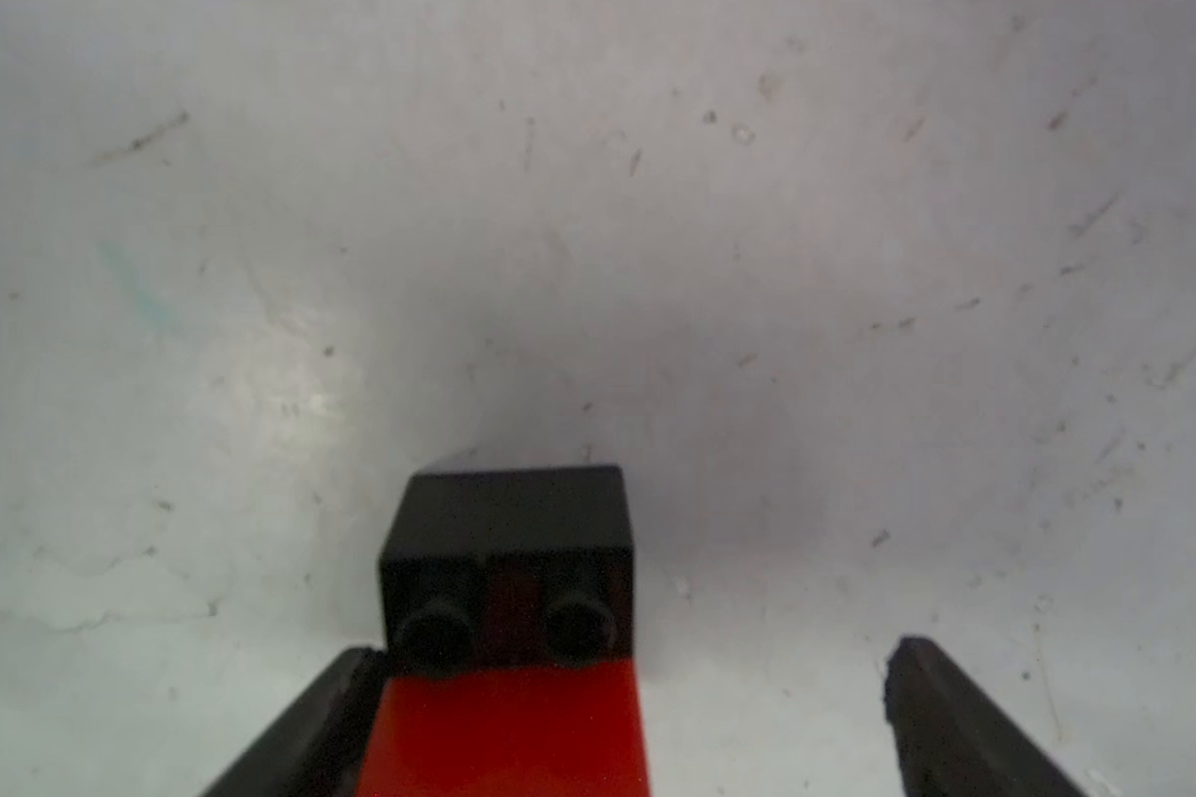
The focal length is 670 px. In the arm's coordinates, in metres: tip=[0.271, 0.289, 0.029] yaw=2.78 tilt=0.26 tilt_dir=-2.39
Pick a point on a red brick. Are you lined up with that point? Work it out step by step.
Red brick: at (506, 781)
Spot straight below the gripper: (636, 682)
Offset right in the picture ≈ -0.016 m
Offset up in the picture ≈ 0.007 m (measured in the arm's xy plane; from this camera angle, the point appears below the landing spot)
Picture right, in the arm's axes = (cos(yaw), sin(yaw)) = (cos(2.78), sin(2.78)) = (-0.935, 0.354)
Picture up, in the arm's axes = (-sin(yaw), cos(yaw)) = (-0.354, -0.935)
Move = offset right × picture right + offset up × picture up = -0.016 × (-0.935, 0.354) + 0.007 × (-0.354, -0.935) = (0.012, -0.012) m
Goal = tip + move = (0.271, 0.289) + (0.012, -0.012) = (0.283, 0.277) m
Distance to move = √(0.012² + (-0.012)²) = 0.017 m
Lined up (within 0.02 m)? 0.017 < 0.02, so yes
